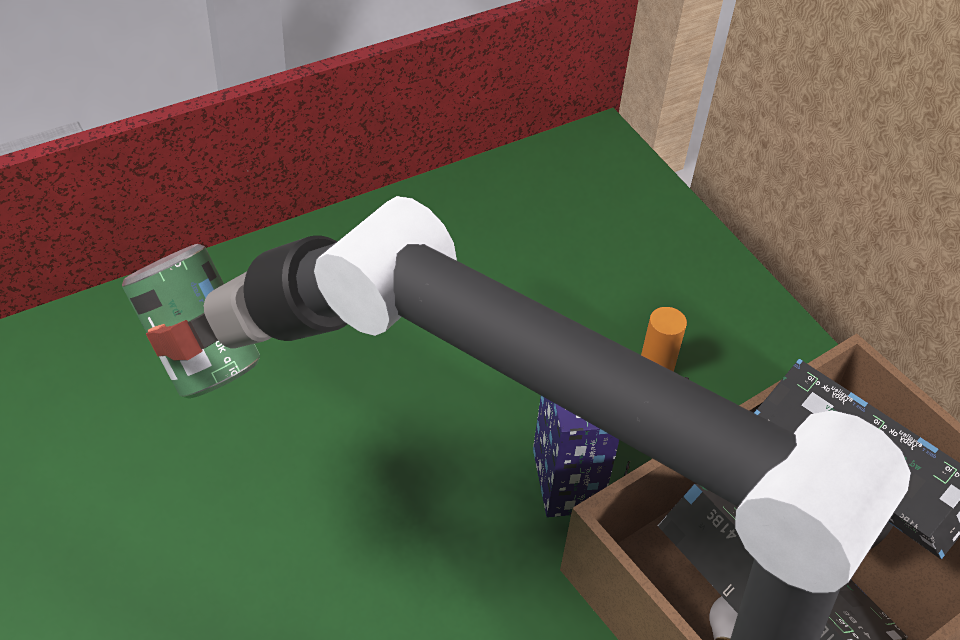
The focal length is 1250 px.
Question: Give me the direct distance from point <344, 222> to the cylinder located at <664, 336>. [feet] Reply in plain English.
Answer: It's about 1.5 feet.

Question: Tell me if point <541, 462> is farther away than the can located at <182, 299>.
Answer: Yep.

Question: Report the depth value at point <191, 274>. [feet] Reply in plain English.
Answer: About 3.3 feet.

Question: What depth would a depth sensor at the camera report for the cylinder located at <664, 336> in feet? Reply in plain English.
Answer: It's 4.6 feet away.

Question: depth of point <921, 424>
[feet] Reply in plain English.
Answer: It's about 4.4 feet away.

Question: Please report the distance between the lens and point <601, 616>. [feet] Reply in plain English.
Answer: Depth: 4.1 feet.

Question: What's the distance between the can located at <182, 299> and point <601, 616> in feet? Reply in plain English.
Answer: They're about 1.8 feet apart.

